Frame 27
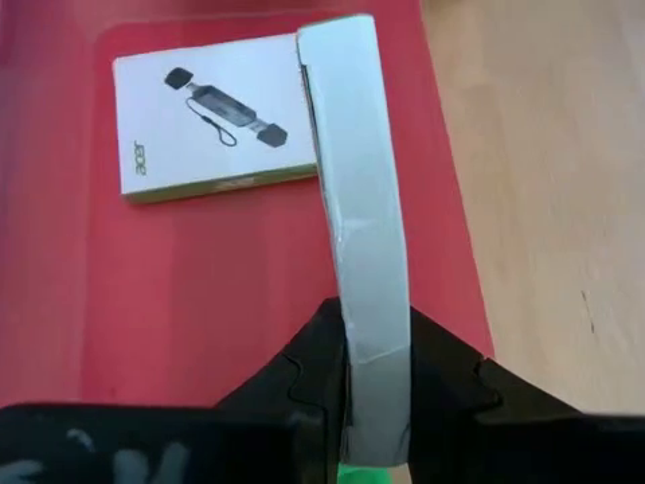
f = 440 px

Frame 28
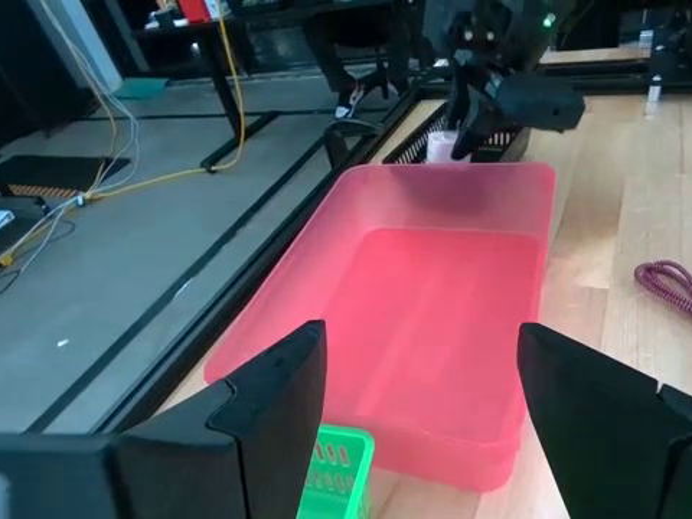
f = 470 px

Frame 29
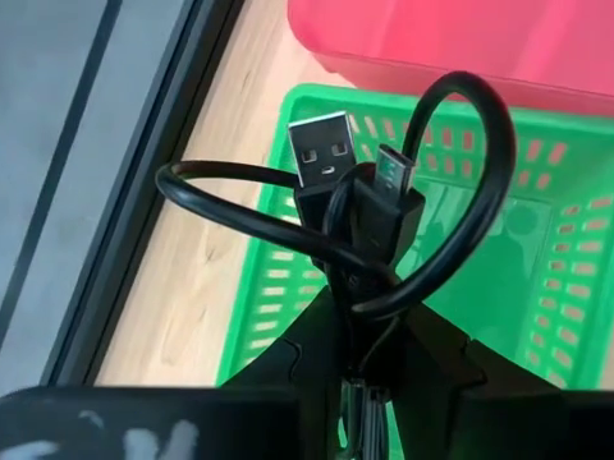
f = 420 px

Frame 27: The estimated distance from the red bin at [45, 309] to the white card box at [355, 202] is 199 mm.
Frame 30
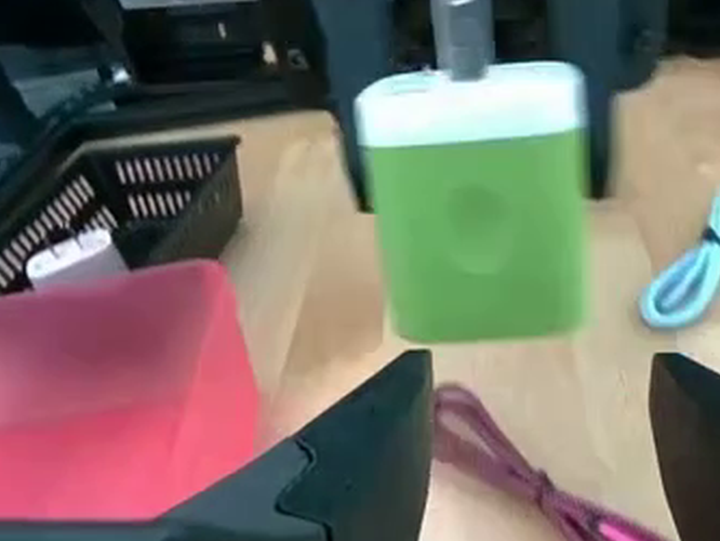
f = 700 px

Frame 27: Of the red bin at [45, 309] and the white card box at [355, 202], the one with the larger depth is the red bin.
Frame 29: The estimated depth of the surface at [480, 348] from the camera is 69 mm.
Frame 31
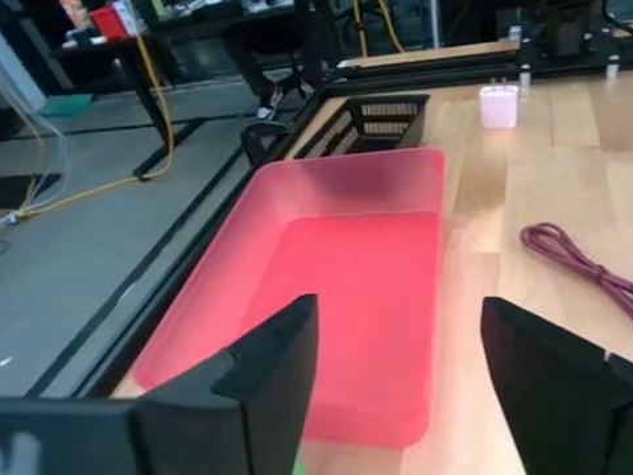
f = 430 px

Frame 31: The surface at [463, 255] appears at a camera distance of 366 mm.
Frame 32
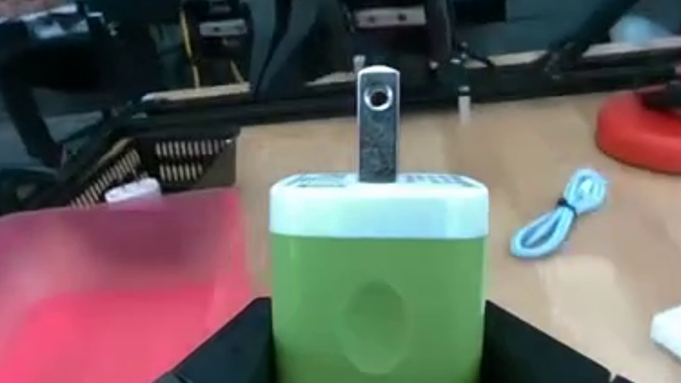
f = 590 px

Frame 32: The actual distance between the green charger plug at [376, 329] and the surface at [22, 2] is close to 2295 mm.
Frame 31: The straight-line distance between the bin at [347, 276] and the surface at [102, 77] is 4186 mm.
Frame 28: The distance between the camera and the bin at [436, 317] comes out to 362 mm.
